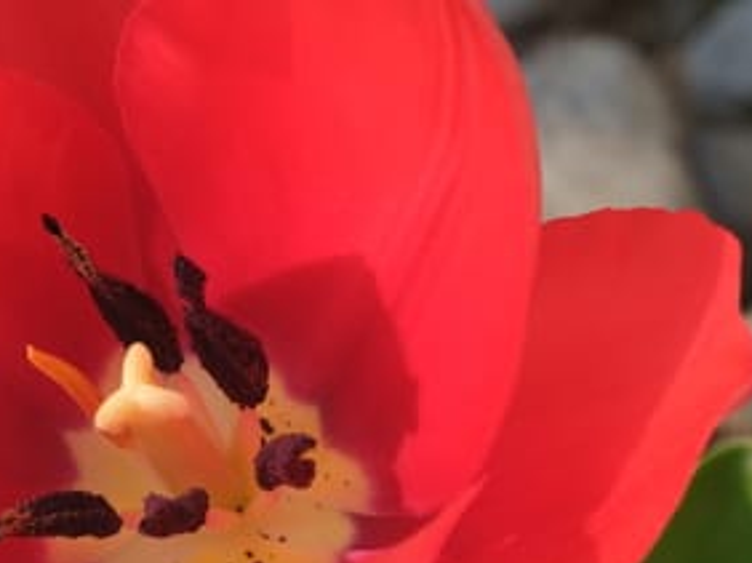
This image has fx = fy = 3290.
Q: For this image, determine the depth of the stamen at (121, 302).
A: approx. 29.1 cm
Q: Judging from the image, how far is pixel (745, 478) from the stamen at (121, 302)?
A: approx. 7.9 cm
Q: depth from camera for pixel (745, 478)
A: approx. 33.6 cm
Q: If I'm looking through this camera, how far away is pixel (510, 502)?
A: approx. 26.5 cm
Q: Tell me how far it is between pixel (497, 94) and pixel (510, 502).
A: approx. 3.3 cm
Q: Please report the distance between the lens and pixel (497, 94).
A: approx. 25.5 cm
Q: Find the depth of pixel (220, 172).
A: approx. 28.3 cm
